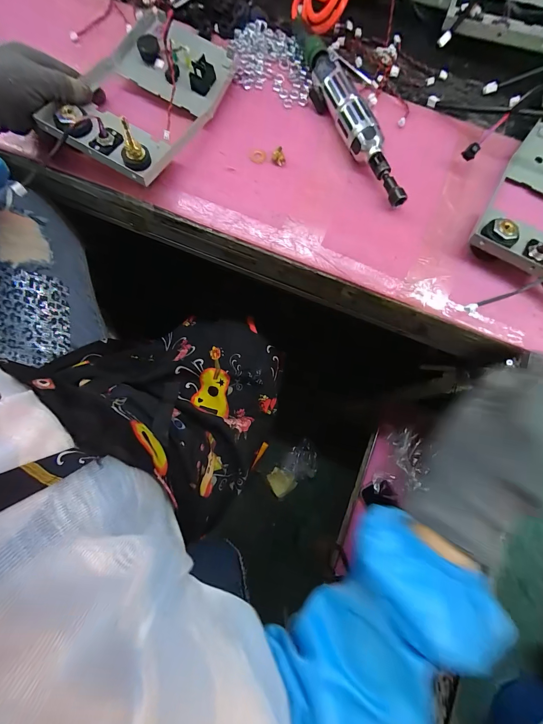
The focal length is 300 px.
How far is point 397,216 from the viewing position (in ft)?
1.24

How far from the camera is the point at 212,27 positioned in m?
0.43

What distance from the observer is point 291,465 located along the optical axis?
984 mm

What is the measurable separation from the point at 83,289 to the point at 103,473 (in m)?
0.38

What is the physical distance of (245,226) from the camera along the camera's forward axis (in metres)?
0.38

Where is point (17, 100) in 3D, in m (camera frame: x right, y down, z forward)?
(-0.268, -0.275, 0.322)

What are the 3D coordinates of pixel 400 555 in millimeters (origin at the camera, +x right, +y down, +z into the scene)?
(90, 134, 202)

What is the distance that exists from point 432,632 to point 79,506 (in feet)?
0.77

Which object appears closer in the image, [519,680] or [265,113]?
[519,680]

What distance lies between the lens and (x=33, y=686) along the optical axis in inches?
4.37

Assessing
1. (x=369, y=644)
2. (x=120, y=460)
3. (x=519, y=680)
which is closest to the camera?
(x=369, y=644)

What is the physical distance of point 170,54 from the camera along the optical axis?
0.38m

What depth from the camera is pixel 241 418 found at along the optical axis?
1.622 ft

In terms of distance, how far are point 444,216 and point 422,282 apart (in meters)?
0.10

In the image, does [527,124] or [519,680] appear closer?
[519,680]

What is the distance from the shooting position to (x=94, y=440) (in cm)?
23.6

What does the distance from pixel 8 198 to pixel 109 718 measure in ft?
1.82

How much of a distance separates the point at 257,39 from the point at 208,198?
0.852 feet

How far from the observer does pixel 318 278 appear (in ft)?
1.25

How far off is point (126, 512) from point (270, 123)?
485mm

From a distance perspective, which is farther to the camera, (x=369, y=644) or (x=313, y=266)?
(x=313, y=266)

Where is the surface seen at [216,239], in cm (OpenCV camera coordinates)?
(-7.2, -16.0, 39.5)

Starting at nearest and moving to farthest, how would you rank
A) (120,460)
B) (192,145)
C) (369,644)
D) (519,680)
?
(369,644) < (120,460) < (519,680) < (192,145)
